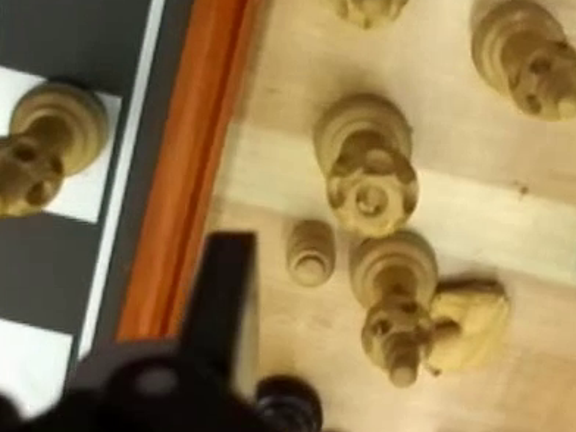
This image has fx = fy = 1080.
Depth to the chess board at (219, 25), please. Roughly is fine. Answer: 307 millimeters
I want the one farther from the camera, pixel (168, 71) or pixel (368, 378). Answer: pixel (368, 378)
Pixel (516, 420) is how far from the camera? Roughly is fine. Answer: 369 millimeters
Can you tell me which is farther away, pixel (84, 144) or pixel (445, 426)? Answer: pixel (445, 426)
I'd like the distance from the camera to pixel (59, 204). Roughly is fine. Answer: 326 millimeters
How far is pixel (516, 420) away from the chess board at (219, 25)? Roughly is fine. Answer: 170 millimeters
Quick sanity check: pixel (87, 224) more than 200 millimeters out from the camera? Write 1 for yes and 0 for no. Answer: 1
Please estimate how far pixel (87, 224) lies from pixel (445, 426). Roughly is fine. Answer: 140 millimeters
